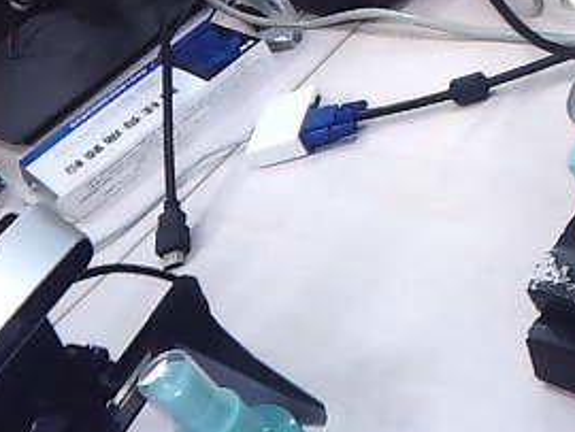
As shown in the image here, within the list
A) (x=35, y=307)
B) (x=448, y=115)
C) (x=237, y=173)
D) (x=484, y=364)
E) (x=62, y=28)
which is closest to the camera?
(x=35, y=307)

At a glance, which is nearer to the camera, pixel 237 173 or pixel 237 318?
pixel 237 318

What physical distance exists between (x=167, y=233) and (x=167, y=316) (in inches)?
8.54

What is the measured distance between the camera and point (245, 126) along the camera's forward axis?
69.0 cm

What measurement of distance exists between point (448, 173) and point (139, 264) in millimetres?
205

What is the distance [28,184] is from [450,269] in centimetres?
39.3

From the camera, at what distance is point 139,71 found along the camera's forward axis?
784mm

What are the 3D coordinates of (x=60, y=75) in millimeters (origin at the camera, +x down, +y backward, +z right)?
(-121, -889, -195)

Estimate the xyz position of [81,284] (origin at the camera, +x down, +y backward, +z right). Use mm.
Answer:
(44, -635, -129)

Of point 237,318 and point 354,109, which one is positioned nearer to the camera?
point 237,318

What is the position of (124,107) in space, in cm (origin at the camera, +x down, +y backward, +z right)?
(-7.9, -74.8, -11.9)

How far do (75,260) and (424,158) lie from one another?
0.905ft

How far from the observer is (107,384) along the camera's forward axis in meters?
0.400

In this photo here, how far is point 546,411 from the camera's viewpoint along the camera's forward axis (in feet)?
1.265

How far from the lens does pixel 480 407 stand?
0.404m

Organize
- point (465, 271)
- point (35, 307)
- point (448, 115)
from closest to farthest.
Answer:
point (35, 307) → point (465, 271) → point (448, 115)

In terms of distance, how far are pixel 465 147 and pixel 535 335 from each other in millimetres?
190

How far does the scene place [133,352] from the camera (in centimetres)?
40.8

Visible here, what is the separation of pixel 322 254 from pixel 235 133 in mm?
179

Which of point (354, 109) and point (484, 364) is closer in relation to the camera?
point (484, 364)

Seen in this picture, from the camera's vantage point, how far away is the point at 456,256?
48.5 cm

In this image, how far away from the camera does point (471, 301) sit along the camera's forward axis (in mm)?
455

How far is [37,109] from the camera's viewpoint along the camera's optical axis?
0.861 metres
